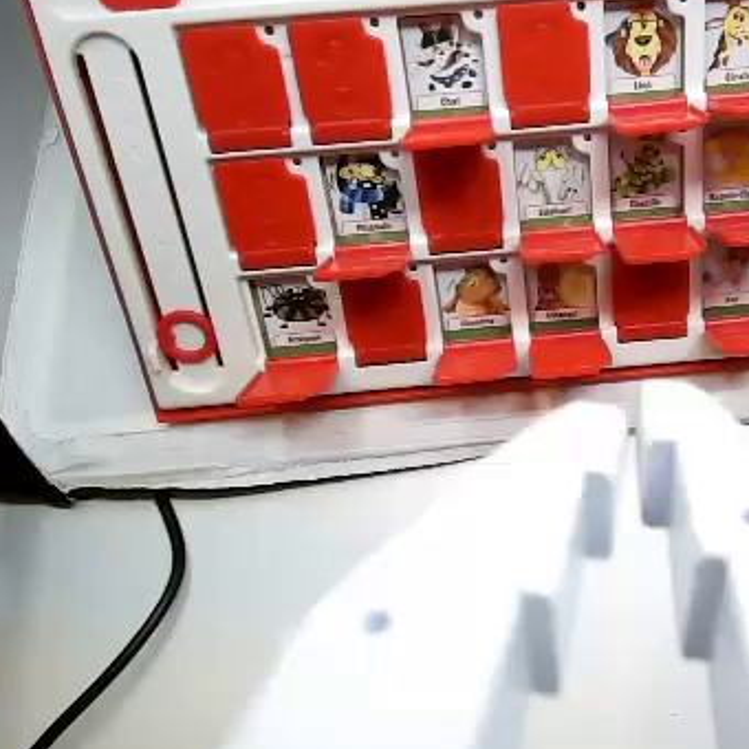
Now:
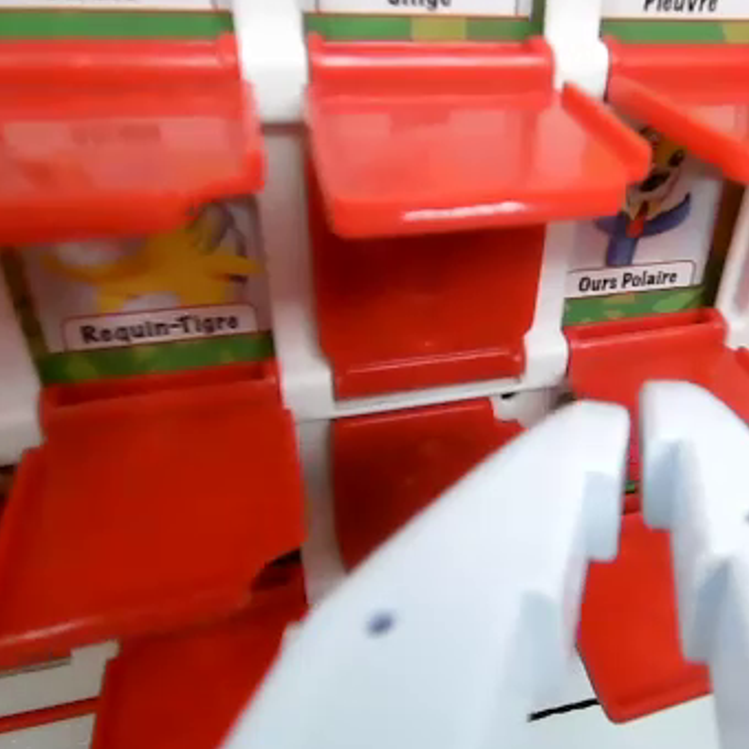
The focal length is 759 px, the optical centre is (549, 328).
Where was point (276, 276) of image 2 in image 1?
out of view
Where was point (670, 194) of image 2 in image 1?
out of view
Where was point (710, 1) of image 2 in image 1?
out of view
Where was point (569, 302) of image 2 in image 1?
out of view
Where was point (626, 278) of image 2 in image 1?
out of view
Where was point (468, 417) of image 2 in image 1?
out of view
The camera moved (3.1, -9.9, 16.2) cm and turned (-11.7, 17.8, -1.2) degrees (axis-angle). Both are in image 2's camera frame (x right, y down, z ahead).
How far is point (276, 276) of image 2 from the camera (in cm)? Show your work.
Same point in image 1: out of view, so can't triangulate
Depth by eye: about 8.9 cm
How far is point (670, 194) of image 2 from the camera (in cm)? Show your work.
Same point in image 1: out of view, so can't triangulate
Depth by eye: about 10.7 cm
